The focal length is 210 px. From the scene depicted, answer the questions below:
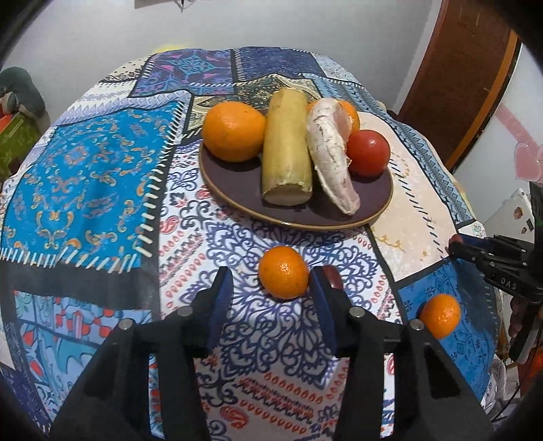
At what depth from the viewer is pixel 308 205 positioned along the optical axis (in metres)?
0.17

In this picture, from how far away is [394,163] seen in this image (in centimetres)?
24.2

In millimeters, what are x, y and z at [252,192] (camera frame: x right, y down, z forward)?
(-15, -20, 162)

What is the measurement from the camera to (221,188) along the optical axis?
150 mm

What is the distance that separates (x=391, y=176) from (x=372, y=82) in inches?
72.48

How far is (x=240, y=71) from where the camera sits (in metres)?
0.36

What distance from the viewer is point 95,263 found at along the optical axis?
113 mm

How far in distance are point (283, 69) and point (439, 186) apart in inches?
14.56

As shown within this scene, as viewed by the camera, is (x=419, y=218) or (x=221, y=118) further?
(x=419, y=218)

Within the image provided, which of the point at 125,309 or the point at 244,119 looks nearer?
the point at 125,309

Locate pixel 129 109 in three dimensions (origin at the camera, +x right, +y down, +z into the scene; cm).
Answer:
(-21.9, -16.9, 23.2)

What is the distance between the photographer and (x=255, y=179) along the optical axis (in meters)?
0.18

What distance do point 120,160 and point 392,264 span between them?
0.28 meters

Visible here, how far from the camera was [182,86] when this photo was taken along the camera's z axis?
0.28 m

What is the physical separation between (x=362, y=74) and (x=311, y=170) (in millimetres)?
1791

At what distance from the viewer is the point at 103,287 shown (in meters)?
0.11

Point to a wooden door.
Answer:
(468, 85)

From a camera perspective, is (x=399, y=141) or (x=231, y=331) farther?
(x=399, y=141)
